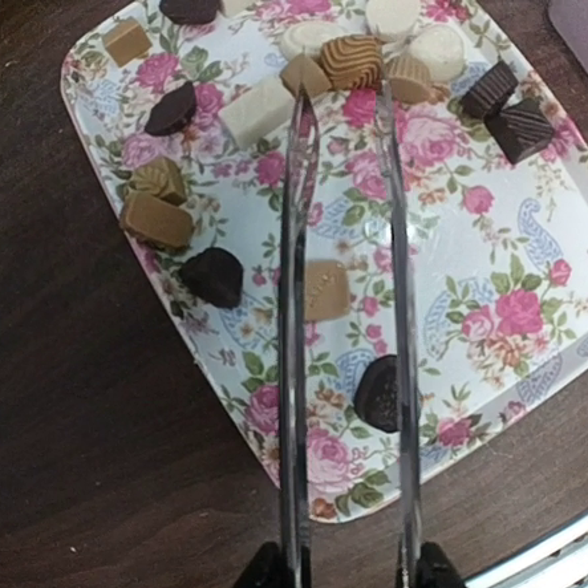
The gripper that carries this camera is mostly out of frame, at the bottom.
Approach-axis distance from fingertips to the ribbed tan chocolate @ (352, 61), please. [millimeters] 149 millimeters
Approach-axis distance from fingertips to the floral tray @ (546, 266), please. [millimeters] 135 millimeters
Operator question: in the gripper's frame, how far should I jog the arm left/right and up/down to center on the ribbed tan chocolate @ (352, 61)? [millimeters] right by 1 millimeter and up by 125 millimeters
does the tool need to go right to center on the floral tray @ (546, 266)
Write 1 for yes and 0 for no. 1
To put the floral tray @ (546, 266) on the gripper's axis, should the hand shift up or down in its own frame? up
